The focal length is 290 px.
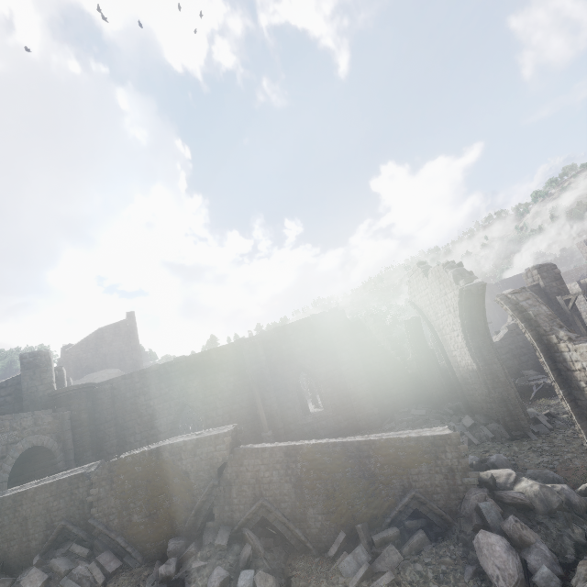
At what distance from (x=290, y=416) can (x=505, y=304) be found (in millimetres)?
12874

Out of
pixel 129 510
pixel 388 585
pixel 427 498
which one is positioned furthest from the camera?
pixel 129 510

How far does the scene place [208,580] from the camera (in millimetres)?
6758

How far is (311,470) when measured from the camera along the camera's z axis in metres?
8.06

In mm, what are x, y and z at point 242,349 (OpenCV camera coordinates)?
(-3165, 3507, 18250)

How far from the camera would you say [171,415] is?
17609mm

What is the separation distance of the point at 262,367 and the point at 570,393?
45.3ft

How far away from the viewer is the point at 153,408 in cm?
1780

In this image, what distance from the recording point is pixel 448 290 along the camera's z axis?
1230 cm

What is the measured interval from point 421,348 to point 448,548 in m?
11.4

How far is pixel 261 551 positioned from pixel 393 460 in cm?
406

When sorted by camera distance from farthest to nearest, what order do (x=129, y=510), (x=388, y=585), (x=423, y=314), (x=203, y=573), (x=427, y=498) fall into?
(x=423, y=314)
(x=129, y=510)
(x=427, y=498)
(x=203, y=573)
(x=388, y=585)

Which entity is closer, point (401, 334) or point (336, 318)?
point (336, 318)

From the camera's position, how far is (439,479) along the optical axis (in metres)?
7.68

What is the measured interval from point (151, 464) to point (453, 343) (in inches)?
494

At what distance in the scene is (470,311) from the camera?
11.4 metres

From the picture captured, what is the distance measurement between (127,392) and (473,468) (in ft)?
60.0

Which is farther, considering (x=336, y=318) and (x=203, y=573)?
(x=336, y=318)

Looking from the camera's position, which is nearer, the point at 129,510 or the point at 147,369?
the point at 129,510

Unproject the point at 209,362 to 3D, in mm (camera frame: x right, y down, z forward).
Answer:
(-5276, 4354, 18453)

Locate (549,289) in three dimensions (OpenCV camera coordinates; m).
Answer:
(16.43, -0.26, 18.81)

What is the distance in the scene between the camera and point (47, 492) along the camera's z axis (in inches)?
360

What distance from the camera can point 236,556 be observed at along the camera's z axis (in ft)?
23.9
